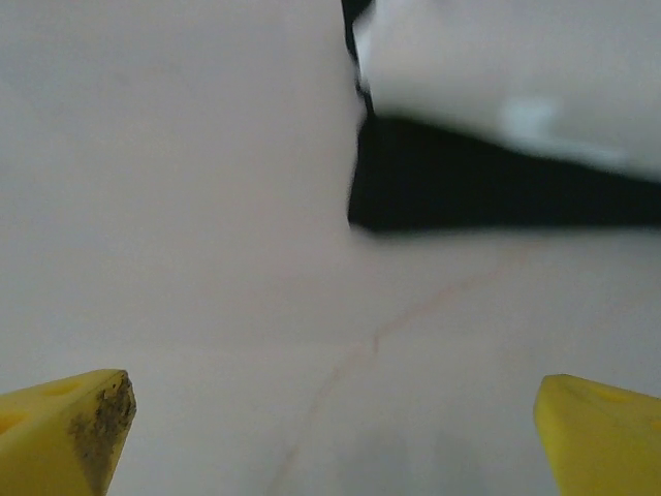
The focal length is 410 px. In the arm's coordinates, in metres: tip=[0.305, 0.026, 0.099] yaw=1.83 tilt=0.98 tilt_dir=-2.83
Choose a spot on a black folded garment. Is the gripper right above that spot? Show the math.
Black folded garment: at (496, 196)
Where the gripper would land: (349, 427)
Gap right in the image ≈ 0.069 m
Gap up in the image ≈ 0.092 m
Image right, in the arm's axes = (cos(yaw), sin(yaw)) = (cos(1.83), sin(1.83)) = (-0.256, 0.967)
Image up, in the arm's axes = (-sin(yaw), cos(yaw)) = (-0.967, -0.256)
Move = gap right × image right + gap up × image up = 0.069 × (-0.256, 0.967) + 0.092 × (-0.967, -0.256) = (-0.107, 0.043) m
Target = tip + move = (0.305, 0.026) + (-0.107, 0.043) = (0.198, 0.069) m
Distance to move = √((-0.107)² + 0.043²) = 0.115 m
Lined up (within 0.02 m)? 0.115 ≥ 0.02, so no
